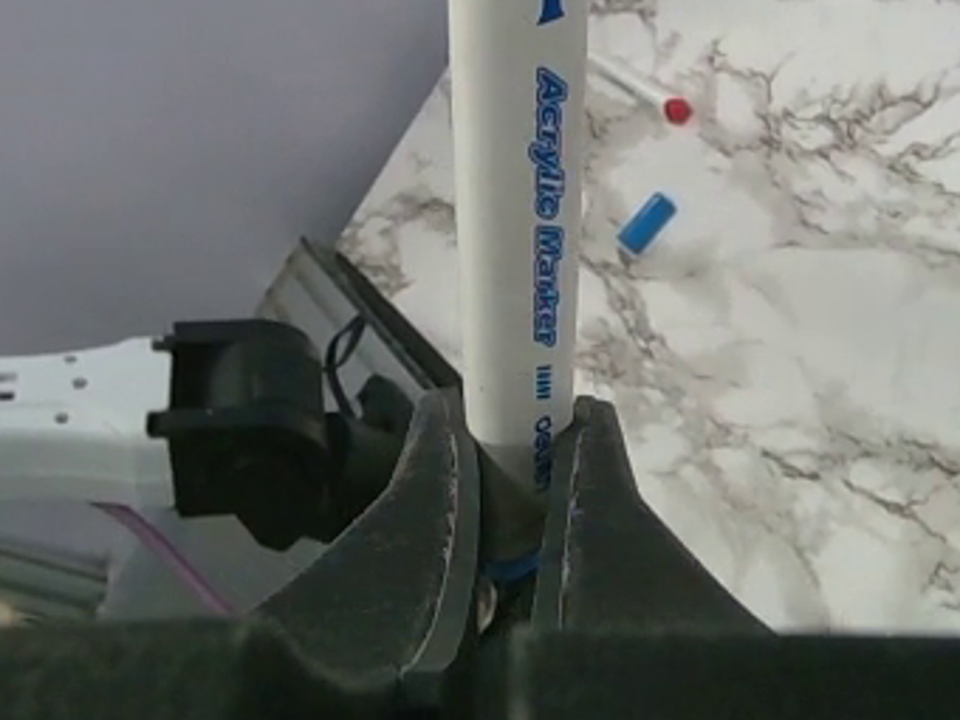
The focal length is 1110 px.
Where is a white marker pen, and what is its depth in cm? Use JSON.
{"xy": [515, 24], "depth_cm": 9.6}
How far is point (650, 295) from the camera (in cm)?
52.3
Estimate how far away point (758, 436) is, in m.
0.444
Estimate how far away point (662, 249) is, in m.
0.531
